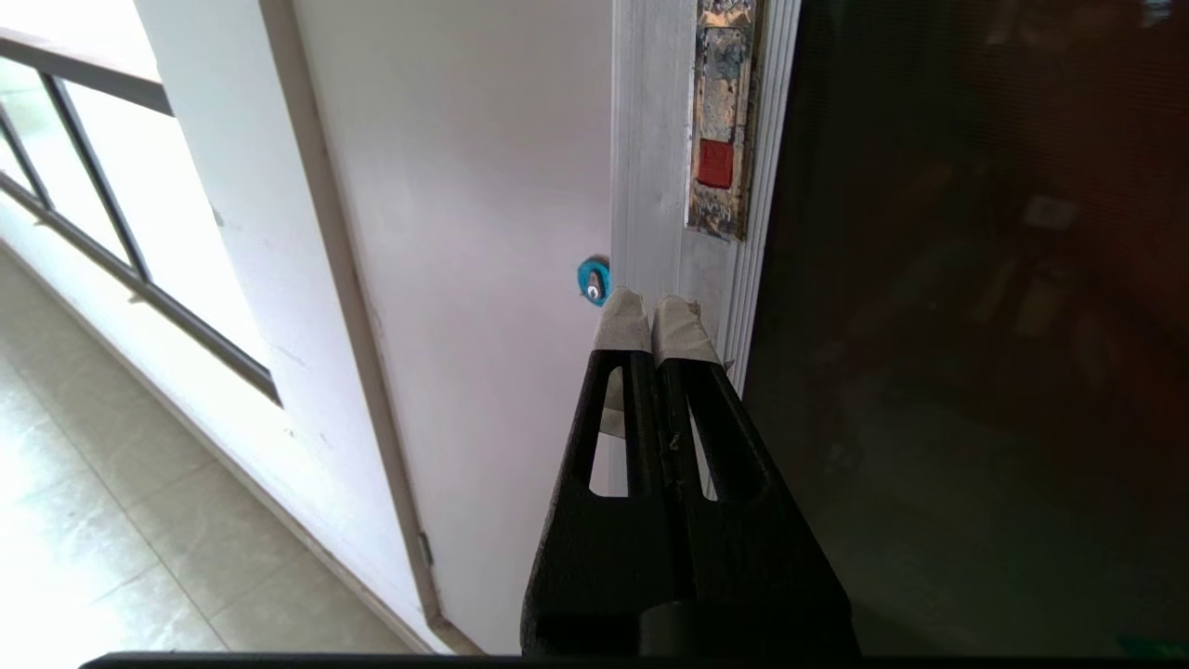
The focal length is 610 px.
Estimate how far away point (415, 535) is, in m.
1.23
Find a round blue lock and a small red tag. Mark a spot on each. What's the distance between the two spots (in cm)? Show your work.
Round blue lock: pixel (588, 275), depth ≈ 58.3 cm
Small red tag: pixel (716, 170), depth ≈ 20.7 cm
Difference across the image ≈ 5.0 cm
Depth difference = 58.3 - 20.7 = 37.6 cm
Total distance = √(difference across the image² + depth difference²) = √(5.0² + 37.6²) = 37.9 cm
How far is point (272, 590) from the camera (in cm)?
166.3
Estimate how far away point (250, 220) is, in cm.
100.2
